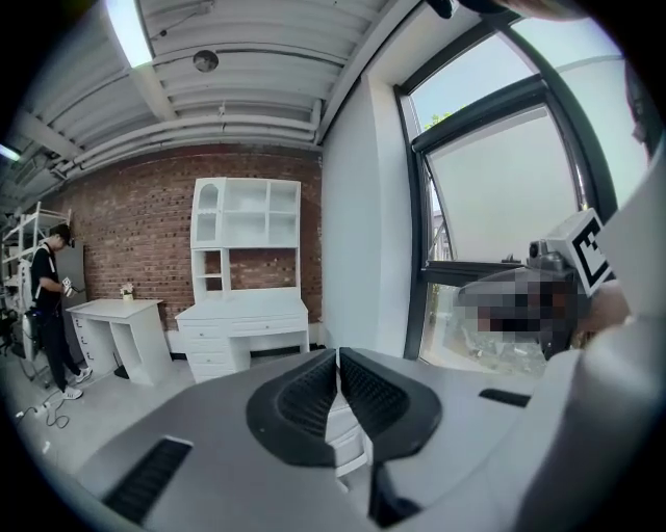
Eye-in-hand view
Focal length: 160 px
Measured from the camera, the surface at (459, 219) is 0.8 m away.
From where the picture was taken, the surface at (221, 254) is about 1.2 m away.
In this image, the depth of the surface at (327, 245) is roughly 1.6 m.
The camera sees the surface at (228, 264) at a depth of 1.4 m.
From the lens, the surface at (252, 188) is about 1.4 m away.
The surface at (459, 219) and the surface at (232, 268) sit about 2.0 m from each other.
